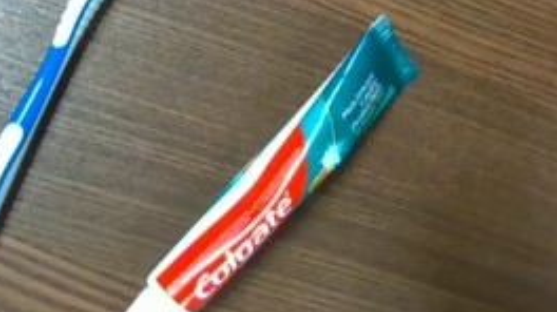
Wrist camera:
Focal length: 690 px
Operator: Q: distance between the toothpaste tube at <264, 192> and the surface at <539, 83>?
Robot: about 11.7 cm
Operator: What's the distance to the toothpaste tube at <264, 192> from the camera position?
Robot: about 23.7 cm
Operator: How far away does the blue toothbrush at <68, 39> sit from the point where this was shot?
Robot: about 23.8 cm
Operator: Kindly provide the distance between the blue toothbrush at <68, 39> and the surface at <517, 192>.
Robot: about 17.7 cm
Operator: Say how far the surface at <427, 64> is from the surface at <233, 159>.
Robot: about 8.2 cm
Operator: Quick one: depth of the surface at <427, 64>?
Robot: about 26.1 cm
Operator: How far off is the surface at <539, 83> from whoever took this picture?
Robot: about 26.6 cm
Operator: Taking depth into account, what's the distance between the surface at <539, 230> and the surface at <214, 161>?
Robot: about 13.0 cm
